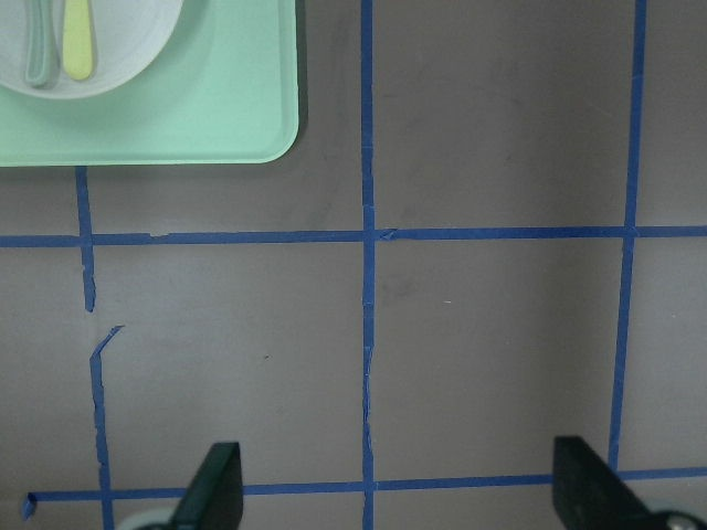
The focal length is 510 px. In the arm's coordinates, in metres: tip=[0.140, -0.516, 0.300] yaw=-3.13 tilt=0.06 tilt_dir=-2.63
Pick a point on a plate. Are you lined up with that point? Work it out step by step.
Plate: at (130, 28)
Going straight down, the gripper lands at: (353, 307)
Gap right in the image ≈ -0.176 m
Gap up in the image ≈ 0.236 m
Image right, in the arm's axes = (cos(yaw), sin(yaw)) = (cos(-3.13), sin(-3.13)) = (-1.000, -0.012)
Image up, in the arm's axes = (-sin(yaw), cos(yaw)) = (0.012, -1.000)
Move = gap right × image right + gap up × image up = -0.176 × (-1.000, -0.012) + 0.236 × (0.012, -1.000) = (0.179, -0.234) m
Goal = tip + move = (0.140, -0.516) + (0.179, -0.234) = (0.319, -0.750) m
Distance to move = √(0.179² + (-0.234)²) = 0.295 m
Lined up (within 0.02 m)? 0.295 ≥ 0.02, so no
